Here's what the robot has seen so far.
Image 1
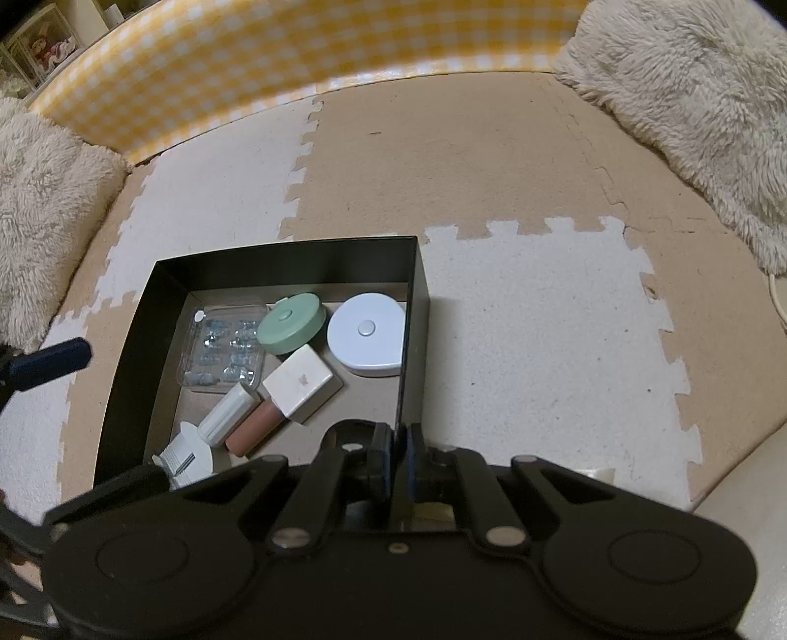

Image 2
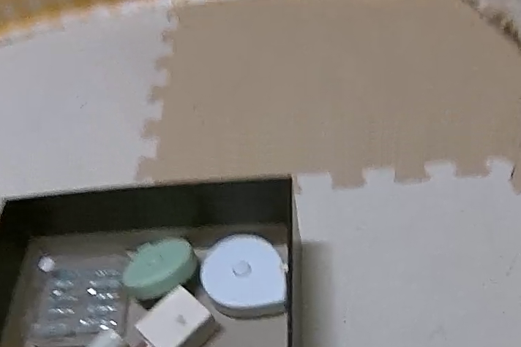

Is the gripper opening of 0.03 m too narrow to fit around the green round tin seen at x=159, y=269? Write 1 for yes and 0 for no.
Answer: 1
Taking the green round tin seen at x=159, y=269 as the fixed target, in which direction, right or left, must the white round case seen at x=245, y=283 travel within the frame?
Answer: left
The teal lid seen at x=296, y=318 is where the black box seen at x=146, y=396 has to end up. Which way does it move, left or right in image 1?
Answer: right
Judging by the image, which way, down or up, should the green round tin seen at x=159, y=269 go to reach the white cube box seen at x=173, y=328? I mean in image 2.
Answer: down
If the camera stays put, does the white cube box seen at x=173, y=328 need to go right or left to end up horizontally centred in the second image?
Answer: right
